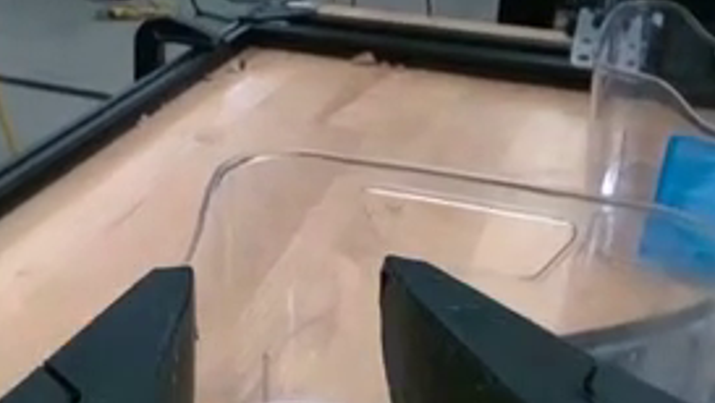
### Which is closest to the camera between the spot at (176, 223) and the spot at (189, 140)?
The spot at (176, 223)

